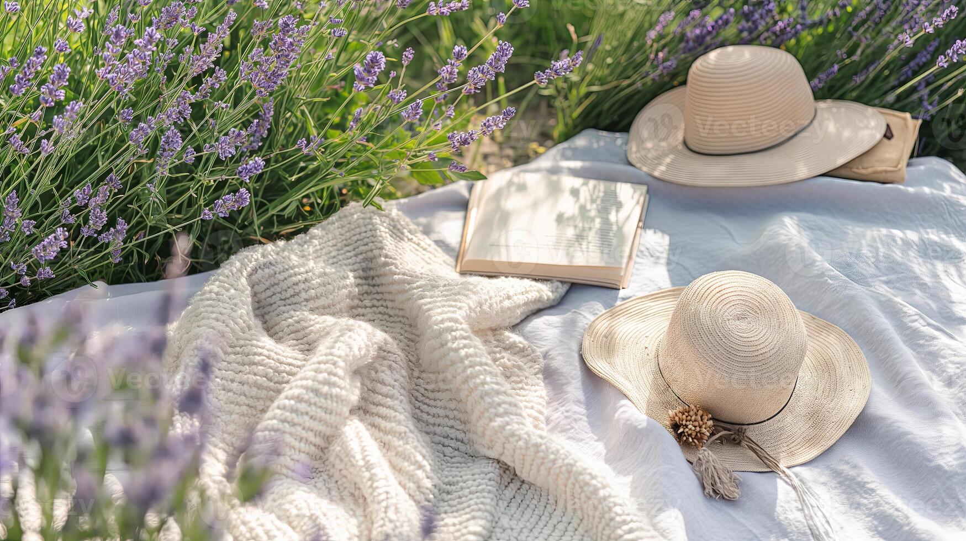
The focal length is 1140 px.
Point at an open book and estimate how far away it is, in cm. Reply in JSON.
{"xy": [553, 229], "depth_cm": 170.5}
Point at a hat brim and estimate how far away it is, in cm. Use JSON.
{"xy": [781, 432], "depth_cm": 143.4}
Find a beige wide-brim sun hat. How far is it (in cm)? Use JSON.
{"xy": [747, 355], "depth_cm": 135.5}
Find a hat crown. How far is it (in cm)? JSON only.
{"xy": [733, 346], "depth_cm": 135.9}
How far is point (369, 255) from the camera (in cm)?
158.9
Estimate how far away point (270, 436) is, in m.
1.303
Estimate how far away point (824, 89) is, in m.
1.992
